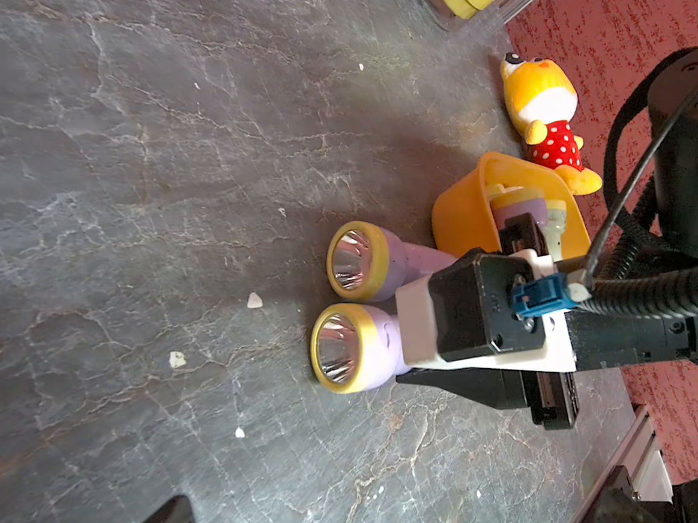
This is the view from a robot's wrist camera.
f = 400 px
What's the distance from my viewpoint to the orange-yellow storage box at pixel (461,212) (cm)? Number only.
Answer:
32.4
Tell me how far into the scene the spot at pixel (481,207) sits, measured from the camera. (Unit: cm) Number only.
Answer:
30.4
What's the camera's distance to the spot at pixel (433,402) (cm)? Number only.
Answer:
28.8
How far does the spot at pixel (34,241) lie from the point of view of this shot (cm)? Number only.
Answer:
17.3
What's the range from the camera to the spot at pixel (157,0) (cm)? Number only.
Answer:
25.0
